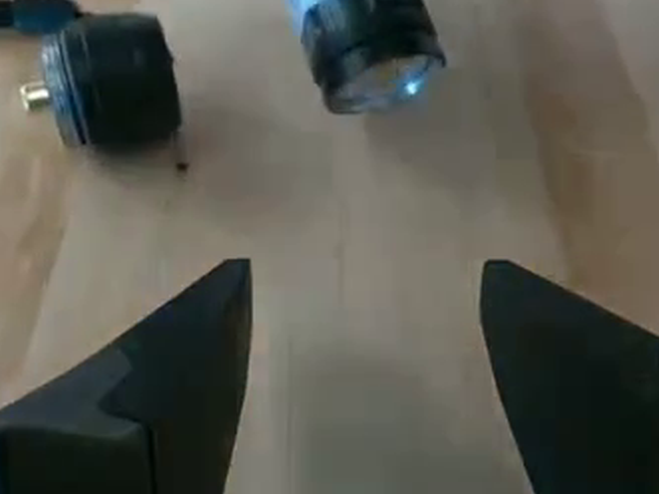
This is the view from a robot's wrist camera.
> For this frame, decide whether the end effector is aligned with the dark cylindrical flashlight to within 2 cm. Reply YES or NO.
NO
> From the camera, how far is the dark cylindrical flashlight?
approximately 13.2 cm
